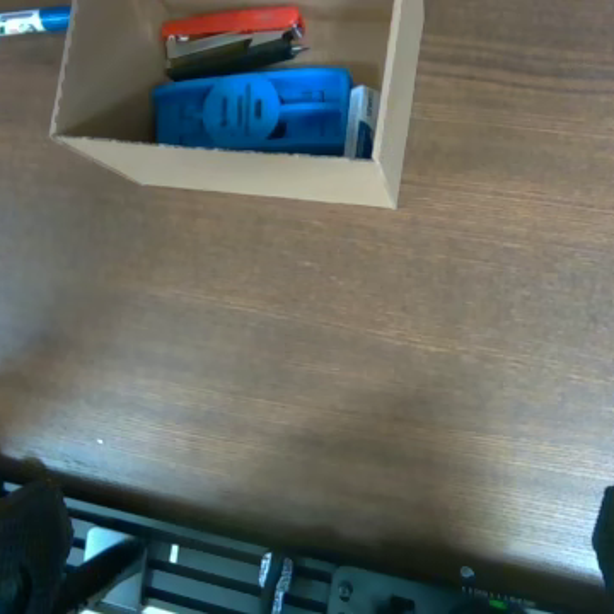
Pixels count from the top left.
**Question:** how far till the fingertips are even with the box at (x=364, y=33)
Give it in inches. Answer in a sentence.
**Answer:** In the gripper's forward direction, the gap from the tips to the box at (x=364, y=33) measures 14.1 inches.

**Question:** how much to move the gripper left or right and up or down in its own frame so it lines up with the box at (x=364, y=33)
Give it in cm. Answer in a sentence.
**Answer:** The in-plane displacement from the gripper axis to the box at (x=364, y=33) amounts to 1.8 centimetres right and 8.4 centimetres up.

